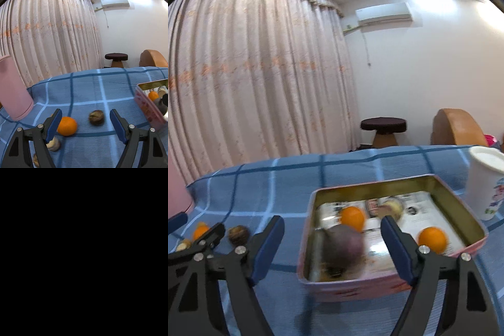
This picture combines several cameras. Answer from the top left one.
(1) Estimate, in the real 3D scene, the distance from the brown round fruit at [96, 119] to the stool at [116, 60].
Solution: ~196.1 cm
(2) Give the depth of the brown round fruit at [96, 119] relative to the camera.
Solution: ~16.0 cm
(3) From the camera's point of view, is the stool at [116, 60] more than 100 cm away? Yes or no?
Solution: yes
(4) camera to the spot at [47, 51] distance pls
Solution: ~96.0 cm
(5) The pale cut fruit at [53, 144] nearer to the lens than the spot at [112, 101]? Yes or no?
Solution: yes
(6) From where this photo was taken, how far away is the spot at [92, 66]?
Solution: ~199.2 cm
